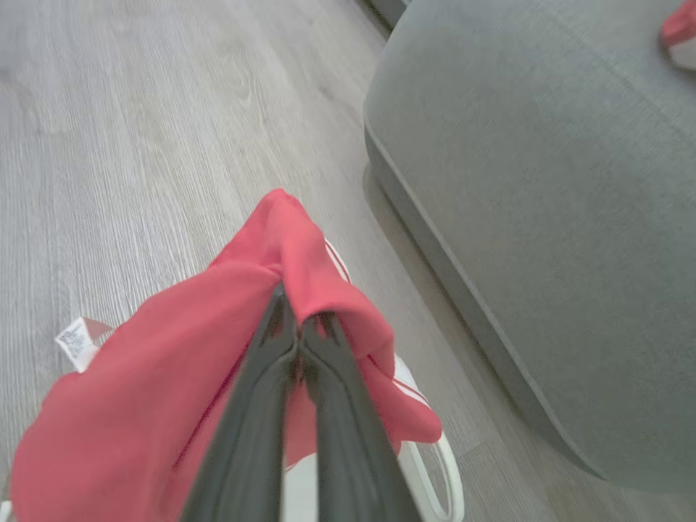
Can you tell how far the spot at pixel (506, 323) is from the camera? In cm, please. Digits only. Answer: 38.8
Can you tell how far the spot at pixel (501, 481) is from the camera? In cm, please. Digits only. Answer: 45.0
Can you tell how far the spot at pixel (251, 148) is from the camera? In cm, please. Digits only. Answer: 57.6
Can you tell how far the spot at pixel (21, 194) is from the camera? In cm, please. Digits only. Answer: 42.9
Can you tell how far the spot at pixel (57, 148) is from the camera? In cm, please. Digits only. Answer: 47.4
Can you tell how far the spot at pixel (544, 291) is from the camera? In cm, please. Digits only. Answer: 34.1
